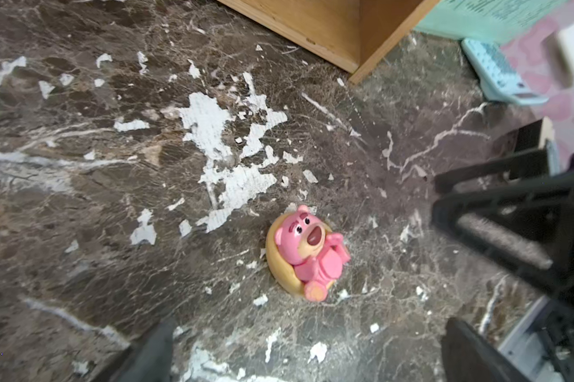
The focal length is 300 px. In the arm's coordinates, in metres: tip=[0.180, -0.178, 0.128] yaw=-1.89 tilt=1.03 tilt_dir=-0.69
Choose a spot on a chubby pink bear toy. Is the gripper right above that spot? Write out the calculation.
Chubby pink bear toy: pixel (312, 252)
Spot straight below the gripper: (211, 330)
Error right in the image ≈ 0.052 m
Error up in the image ≈ 0.044 m
Image right, in the arm's axes = (cos(yaw), sin(yaw)) = (cos(-1.89), sin(-1.89)) = (-0.314, -0.949)
Image up, in the arm's axes = (-sin(yaw), cos(yaw)) = (0.949, -0.314)
Move = error right × image right + error up × image up = 0.052 × (-0.314, -0.949) + 0.044 × (0.949, -0.314) = (0.025, -0.063) m
Goal = tip + move = (0.180, -0.178) + (0.025, -0.063) = (0.205, -0.241) m
Distance to move = √(0.025² + (-0.063)²) = 0.068 m
Lined up (within 0.02 m)? 0.068 ≥ 0.02, so no
